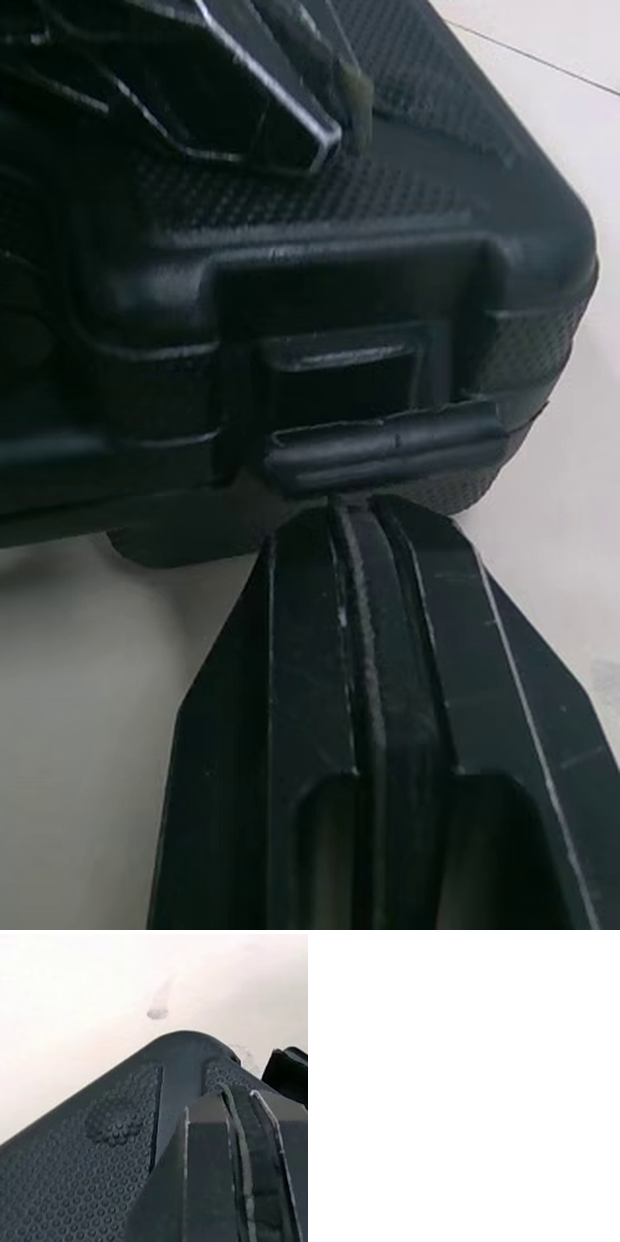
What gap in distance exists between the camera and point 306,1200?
59 millimetres

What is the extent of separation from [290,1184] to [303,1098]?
0.202 feet

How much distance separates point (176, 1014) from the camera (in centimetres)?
19.0

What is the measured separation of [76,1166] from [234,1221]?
0.177 ft

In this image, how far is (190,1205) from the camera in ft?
0.19

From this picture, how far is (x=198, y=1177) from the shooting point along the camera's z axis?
0.205ft

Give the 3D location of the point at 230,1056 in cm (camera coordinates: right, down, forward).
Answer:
(1.8, -0.7, 11.4)

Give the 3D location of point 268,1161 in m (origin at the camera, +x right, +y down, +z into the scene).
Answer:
(0.015, 0.010, 0.064)

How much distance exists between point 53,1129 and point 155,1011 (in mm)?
92

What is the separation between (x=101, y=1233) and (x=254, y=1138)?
4.1 cm

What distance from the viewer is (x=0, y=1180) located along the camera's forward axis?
0.353ft

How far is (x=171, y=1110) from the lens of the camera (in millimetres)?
105

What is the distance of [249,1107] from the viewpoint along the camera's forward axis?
0.259ft

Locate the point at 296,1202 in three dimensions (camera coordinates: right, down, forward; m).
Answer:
(0.018, 0.014, 0.058)

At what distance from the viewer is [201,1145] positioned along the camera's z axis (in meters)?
0.07

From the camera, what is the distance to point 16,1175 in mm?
107

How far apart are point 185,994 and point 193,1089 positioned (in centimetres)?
9.4

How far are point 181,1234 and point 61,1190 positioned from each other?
0.05m
